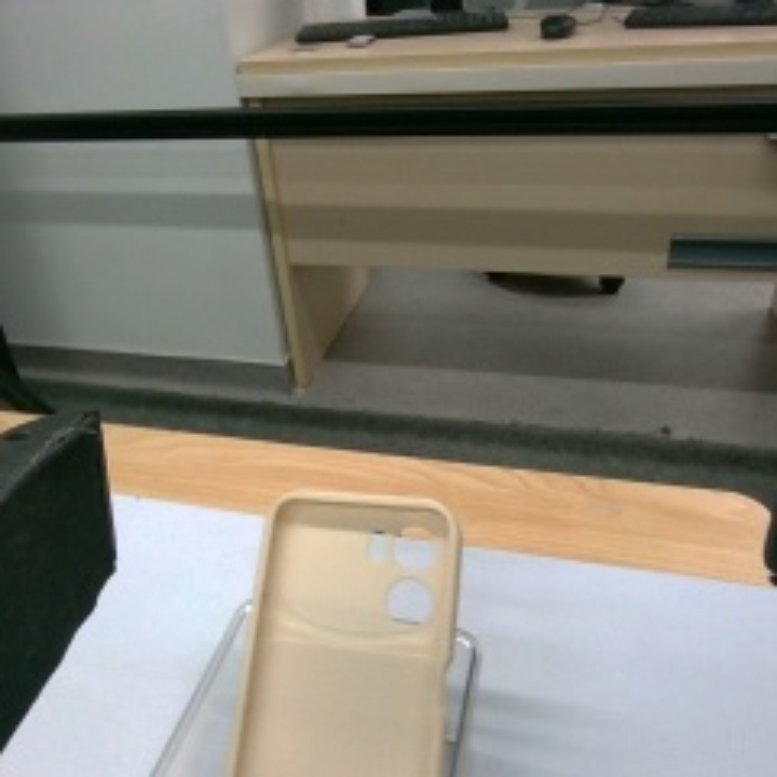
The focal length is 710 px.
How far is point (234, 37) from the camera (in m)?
1.309
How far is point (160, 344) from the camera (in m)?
1.765
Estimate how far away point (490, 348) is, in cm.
184.1
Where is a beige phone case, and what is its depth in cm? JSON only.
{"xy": [354, 619], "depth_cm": 27.8}
